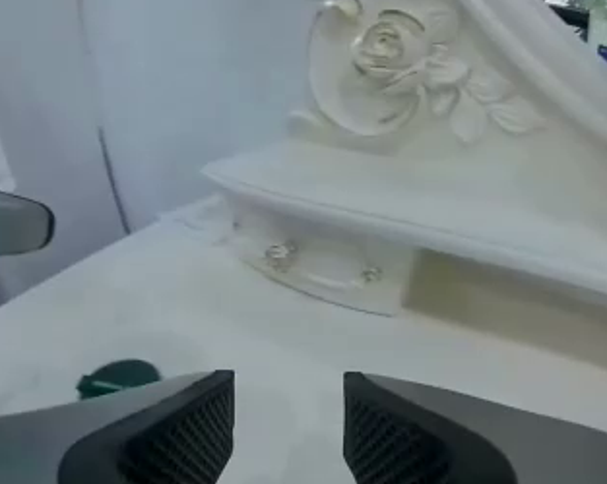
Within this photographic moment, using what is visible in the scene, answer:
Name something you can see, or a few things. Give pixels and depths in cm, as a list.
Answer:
- low white drawer shelf [320, 258]: 21.3 cm

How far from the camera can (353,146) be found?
0.281m

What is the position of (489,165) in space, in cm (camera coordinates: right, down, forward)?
(16.0, -6.5, 22.3)

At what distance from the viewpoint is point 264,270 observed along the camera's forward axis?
25.7cm

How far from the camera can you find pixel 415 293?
0.240 metres

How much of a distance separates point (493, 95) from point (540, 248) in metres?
0.137

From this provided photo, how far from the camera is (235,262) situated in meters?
0.278

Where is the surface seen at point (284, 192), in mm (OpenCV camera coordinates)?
(-13, -33, 194)

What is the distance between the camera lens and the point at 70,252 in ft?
2.178

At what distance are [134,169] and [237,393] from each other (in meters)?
0.647

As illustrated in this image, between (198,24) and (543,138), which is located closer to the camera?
(543,138)

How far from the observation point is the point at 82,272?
0.260 m

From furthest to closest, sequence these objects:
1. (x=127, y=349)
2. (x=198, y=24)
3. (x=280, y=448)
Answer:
(x=198, y=24) → (x=127, y=349) → (x=280, y=448)

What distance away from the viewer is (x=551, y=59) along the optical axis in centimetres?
15.1

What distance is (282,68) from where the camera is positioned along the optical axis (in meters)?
0.329

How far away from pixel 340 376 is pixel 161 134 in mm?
537

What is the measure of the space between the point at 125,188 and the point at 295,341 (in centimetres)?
72.2

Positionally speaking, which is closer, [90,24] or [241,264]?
[241,264]
